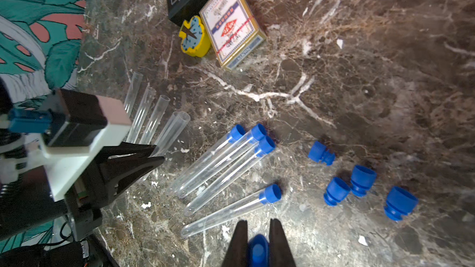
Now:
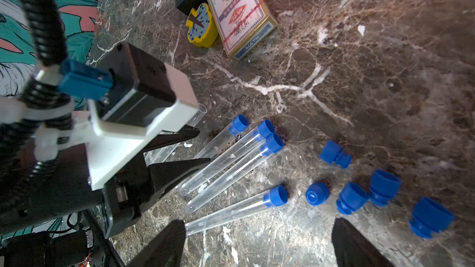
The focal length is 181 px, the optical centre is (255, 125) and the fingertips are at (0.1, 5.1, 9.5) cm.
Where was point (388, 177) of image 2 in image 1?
[366, 171]
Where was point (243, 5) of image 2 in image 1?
[234, 19]
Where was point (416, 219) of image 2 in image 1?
[389, 206]
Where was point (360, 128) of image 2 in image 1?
[342, 129]
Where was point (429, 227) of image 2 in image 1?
[399, 211]
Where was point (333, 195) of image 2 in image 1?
[320, 190]
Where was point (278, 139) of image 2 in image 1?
[270, 141]
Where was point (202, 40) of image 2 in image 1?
[196, 50]
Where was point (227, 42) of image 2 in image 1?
[219, 53]
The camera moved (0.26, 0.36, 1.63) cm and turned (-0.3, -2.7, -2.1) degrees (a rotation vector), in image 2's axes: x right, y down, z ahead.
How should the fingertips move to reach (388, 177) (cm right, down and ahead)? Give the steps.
Match in image 1: (366, 171)
Lens distortion: small
Without the rotation = (366, 171) rotated by (0.3, 2.7, 2.1) degrees = (376, 176)
Shift in x = 376 - 388 = -12 px
Pixels from centre = 376 - 255 = 121 px
Depth = (focal length × move right - pixels from centre × move ahead) / shift = (181 × 0.26 - 121 × 1.63) / (-12) = (47.06 - 197.23) / (-12) = -150.17 / (-12) = 12.5 cm
Right of the camera ≈ 9.2 cm
Down from the camera ≈ 3.4 cm
Offset = (right, down, depth) - fingertips = (9.2, 3.4, 12.5) - (0.1, 5.1, 9.5) = (9.1, -1.7, 3.0) cm
Between the fingers? no
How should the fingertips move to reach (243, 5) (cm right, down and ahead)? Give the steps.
Match in image 1: (234, 19)
Lens distortion: small
Without the rotation = (234, 19) rotated by (0.3, 2.7, 2.1) degrees = (246, 18)
Shift in y = 18 - 5 = 13 px
Pixels from centre = 18 - 125 = -107 px
Depth = (focal length × move down - pixels from centre × move ahead) / shift = (181 × 0.36 - (-107) × 1.63) / 13 = (65.16 - (-174.41)) / 13 = 239.57 / 13 = 18.4 cm
Right of the camera ≈ -1.3 cm
Down from the camera ≈ -11.4 cm
Offset = (right, down, depth) - fingertips = (-1.3, -11.4, 18.4) - (0.1, 5.1, 9.5) = (-1.4, -16.5, 8.9) cm
Between the fingers? no
